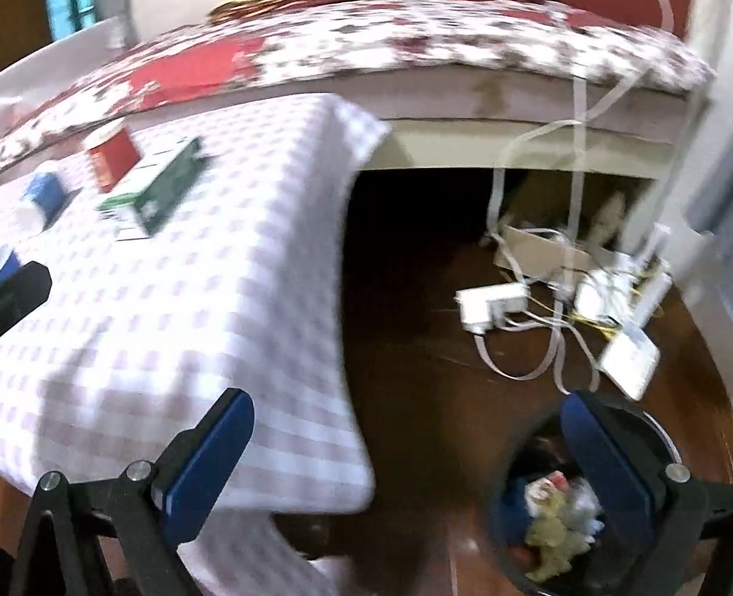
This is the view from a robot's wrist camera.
(1) How far from the camera would you say the point at 225,314 is? (in cm)
Solution: 21.6 cm
(2) How far away does the point at 526,572 sit from the point where this was shot? (in cm)
Solution: 35.8 cm
(3) Estimate how far from the lens the point at 246,244 is. (in cm)
Solution: 25.6 cm
(4) How far from the camera would you say the point at 308,442 is? (in cm)
Solution: 22.3 cm
(5) Report the depth value at the point at 315,521. (in cm)
Solution: 42.6 cm
